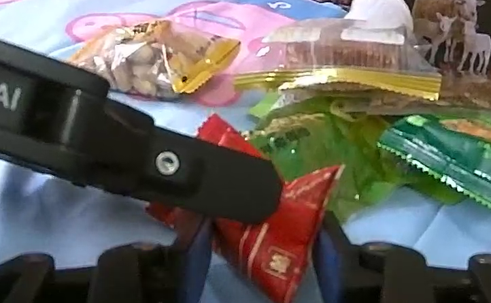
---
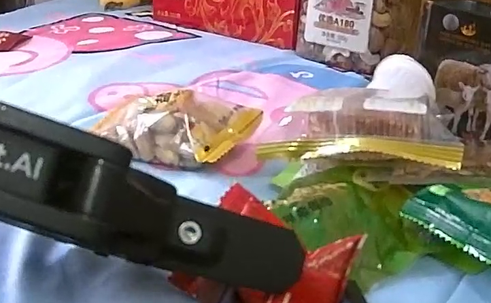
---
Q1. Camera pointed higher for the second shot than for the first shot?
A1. Yes

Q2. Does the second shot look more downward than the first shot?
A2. No

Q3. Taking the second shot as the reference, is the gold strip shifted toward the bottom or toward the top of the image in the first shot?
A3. Toward the top

